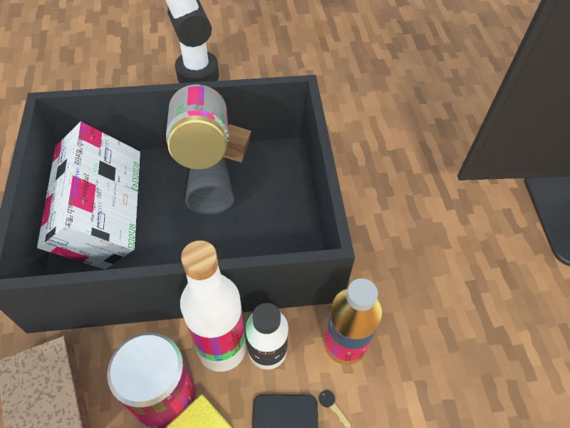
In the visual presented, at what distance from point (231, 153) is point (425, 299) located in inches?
12.99

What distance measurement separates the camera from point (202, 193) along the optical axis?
743mm

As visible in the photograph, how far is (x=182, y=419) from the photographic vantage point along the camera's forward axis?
548mm

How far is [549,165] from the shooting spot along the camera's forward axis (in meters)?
0.637

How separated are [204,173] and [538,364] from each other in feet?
1.603

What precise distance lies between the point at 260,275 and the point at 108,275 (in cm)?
16.4

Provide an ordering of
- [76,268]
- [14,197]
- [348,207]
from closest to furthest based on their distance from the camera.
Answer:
1. [14,197]
2. [76,268]
3. [348,207]

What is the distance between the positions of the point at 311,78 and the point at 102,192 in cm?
32.5

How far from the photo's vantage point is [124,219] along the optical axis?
659 millimetres

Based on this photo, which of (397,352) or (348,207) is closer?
(397,352)

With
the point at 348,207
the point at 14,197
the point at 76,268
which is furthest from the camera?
the point at 348,207

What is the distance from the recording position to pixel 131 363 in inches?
19.92

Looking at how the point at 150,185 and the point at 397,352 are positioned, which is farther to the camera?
the point at 150,185

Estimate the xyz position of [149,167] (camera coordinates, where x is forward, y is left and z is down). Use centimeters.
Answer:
(78.1, 20.7, -7.1)

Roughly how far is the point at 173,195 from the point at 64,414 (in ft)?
1.066

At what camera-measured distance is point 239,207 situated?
2.434 feet

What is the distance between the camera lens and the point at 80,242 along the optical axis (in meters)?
0.620

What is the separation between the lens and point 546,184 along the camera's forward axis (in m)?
0.767

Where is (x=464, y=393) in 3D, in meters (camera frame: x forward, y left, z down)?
(0.603, -0.213, 0.212)

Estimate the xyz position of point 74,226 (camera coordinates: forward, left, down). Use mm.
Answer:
(596, 246, 15)

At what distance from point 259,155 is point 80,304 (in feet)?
1.142

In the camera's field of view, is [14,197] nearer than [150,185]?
Yes

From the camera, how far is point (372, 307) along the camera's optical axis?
1.716 ft
